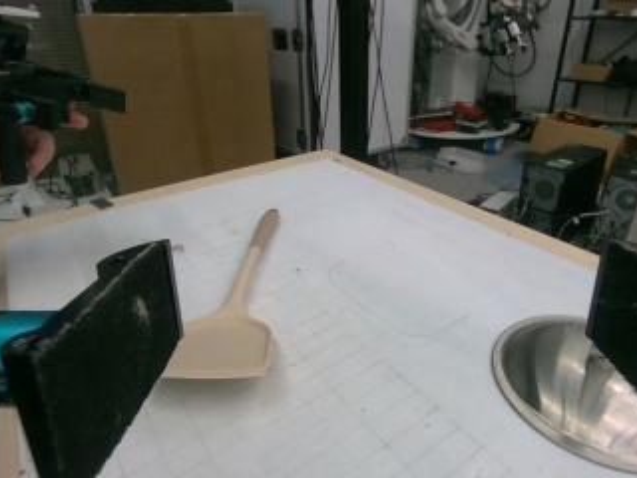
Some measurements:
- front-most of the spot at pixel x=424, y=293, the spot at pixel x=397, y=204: spot at pixel x=424, y=293
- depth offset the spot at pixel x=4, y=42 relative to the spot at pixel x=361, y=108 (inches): -45.1
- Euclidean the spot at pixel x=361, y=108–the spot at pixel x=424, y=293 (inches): 48.2
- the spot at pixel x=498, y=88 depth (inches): 136.0
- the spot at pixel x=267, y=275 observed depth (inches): 18.2
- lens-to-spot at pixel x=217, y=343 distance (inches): 14.3
